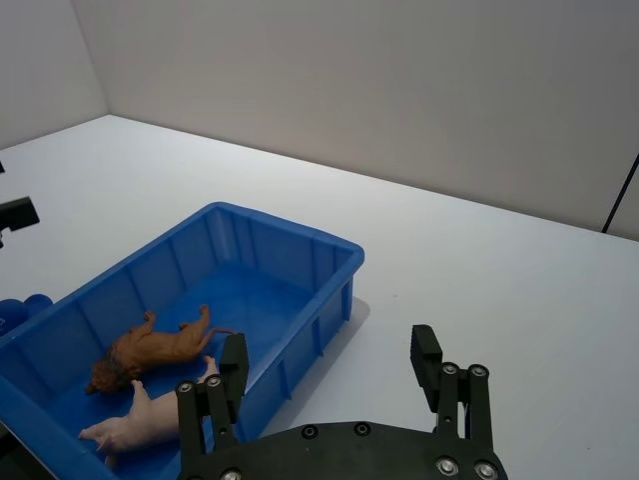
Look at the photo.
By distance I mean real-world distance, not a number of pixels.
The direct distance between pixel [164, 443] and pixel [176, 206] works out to 14 inches.
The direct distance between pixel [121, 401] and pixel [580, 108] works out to 20 inches.
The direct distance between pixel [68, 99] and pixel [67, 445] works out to 31 inches.
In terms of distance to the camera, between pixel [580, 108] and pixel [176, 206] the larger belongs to pixel [176, 206].
